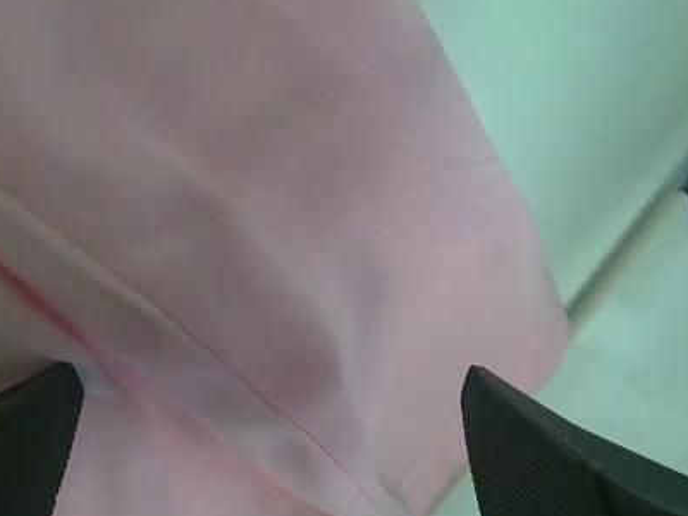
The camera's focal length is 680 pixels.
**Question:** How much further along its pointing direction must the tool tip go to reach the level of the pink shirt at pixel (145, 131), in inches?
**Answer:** 1.2 inches

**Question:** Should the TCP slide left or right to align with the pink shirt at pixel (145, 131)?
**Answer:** Left

